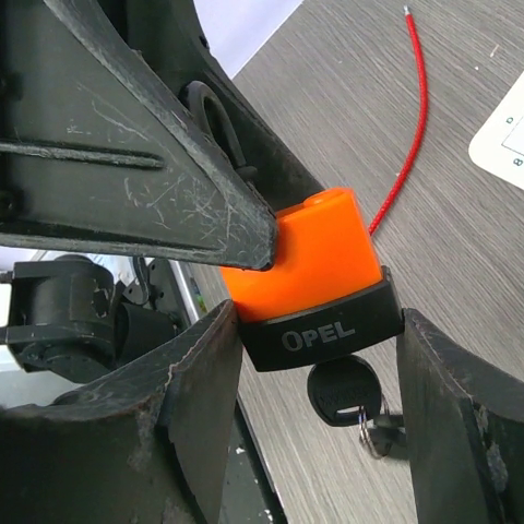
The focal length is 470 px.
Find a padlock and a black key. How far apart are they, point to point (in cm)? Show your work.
Padlock: at (319, 310), depth ≈ 12.7 cm
Black key: at (345, 388), depth ≈ 13.6 cm
Gap in the image plane ≈ 2.5 cm
Depth gap = 13.6 - 12.7 = 0.9 cm
Total distance = √(gap in the image plane² + depth gap²) = √(2.5² + 0.9²) = 2.7 cm
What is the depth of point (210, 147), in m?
0.12
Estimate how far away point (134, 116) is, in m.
0.11
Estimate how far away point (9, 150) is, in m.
0.11
